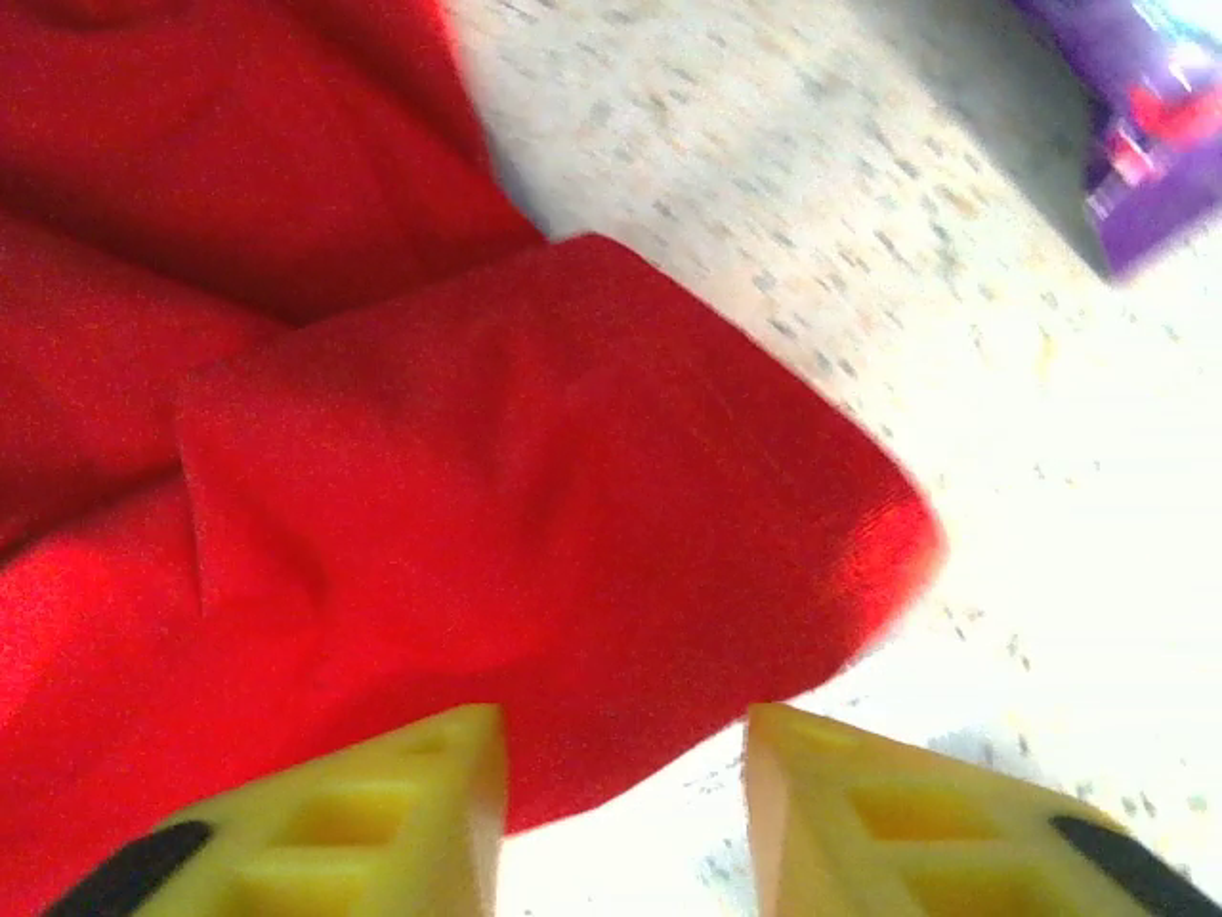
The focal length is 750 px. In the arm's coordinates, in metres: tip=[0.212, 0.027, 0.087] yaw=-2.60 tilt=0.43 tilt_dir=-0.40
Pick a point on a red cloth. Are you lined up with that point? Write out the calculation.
Red cloth: pixel (363, 459)
Where the gripper would land: (708, 594)
Gap right in the picture ≈ -0.071 m
Gap up in the picture ≈ 0.029 m
Picture right, in the arm's axes = (cos(yaw), sin(yaw)) = (cos(-2.60), sin(-2.60)) = (-0.857, -0.516)
Picture up, in the arm's axes = (-sin(yaw), cos(yaw)) = (0.516, -0.857)
Move = gap right · picture right + gap up · picture up = -0.071 · (-0.857, -0.516) + 0.029 · (0.516, -0.857) = (0.076, 0.012) m
New position = tip + move = (0.212, 0.027) + (0.076, 0.012) = (0.288, 0.039) m
Length of the move = √(0.076² + 0.012²) = 0.077 m
Lined up (within 0.02 m)? 0.077 ≥ 0.02, so no
